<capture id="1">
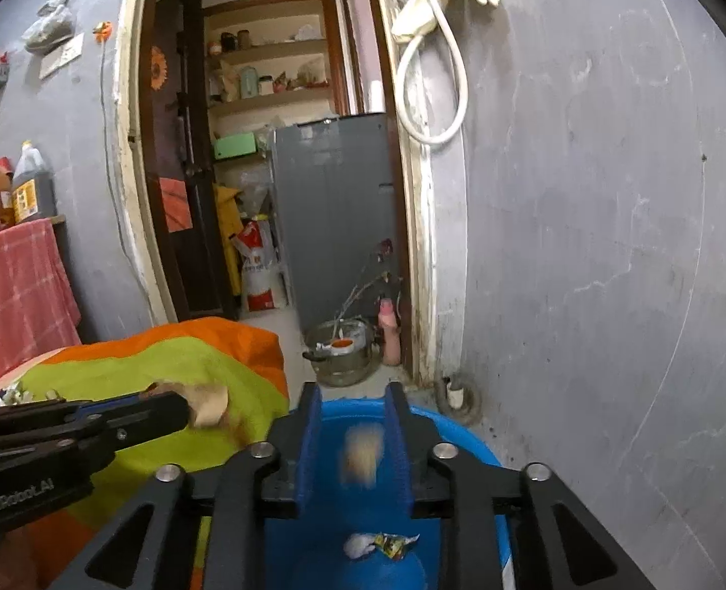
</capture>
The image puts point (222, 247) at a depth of 146 cm.
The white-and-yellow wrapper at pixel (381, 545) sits 35 cm from the camera.
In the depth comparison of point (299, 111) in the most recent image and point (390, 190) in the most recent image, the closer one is point (390, 190) in the most recent image.
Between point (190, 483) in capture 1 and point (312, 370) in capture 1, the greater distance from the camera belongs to point (312, 370) in capture 1.
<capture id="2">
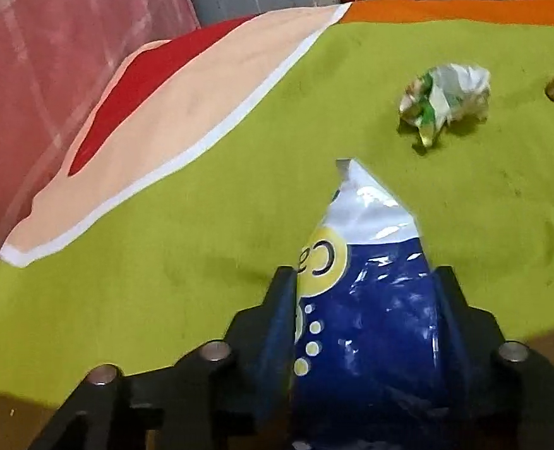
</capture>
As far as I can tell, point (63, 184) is 18 cm from the camera.
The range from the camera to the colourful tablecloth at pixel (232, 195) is 15 cm.
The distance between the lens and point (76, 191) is 17 cm.
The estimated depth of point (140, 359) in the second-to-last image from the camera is 25 cm.
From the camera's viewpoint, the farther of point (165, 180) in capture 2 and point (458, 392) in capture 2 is point (165, 180) in capture 2.
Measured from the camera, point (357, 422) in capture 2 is 9 cm away.
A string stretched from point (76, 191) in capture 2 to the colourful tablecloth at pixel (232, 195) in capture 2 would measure 8 cm.
